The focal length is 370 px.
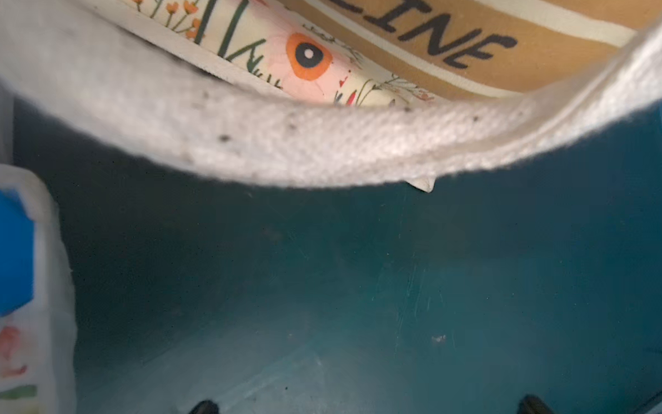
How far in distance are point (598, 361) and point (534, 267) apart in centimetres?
13.2

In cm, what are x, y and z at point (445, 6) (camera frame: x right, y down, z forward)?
(3.4, -5.5, 10.2)

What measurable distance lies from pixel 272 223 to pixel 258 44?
0.091 meters

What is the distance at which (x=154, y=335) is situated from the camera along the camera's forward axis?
183mm

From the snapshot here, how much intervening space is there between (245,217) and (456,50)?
5.24 inches

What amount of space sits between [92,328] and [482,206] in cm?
25.7

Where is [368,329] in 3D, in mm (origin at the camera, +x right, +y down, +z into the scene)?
(25, 70, 235)

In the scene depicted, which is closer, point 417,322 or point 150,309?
point 150,309

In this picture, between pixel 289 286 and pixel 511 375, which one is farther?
pixel 511 375

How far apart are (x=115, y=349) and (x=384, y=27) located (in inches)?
6.56

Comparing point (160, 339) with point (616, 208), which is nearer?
point (160, 339)

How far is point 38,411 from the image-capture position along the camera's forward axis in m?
0.111

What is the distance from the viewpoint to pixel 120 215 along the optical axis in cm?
17.9

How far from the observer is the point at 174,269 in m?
0.188

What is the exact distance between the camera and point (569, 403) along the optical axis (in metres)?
0.326

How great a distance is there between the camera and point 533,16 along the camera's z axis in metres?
0.097

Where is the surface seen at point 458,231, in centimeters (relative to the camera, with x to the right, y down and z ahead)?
(9.8, 1.7, 27.7)

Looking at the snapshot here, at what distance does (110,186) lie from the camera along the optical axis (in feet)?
0.585

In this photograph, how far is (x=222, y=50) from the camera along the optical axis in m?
0.197

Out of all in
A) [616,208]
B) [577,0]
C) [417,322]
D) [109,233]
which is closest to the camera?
[577,0]

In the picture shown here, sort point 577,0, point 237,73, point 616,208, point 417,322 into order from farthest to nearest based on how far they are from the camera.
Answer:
point 616,208, point 417,322, point 237,73, point 577,0

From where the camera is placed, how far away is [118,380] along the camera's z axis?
0.177m

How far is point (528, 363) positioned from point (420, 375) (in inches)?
4.63
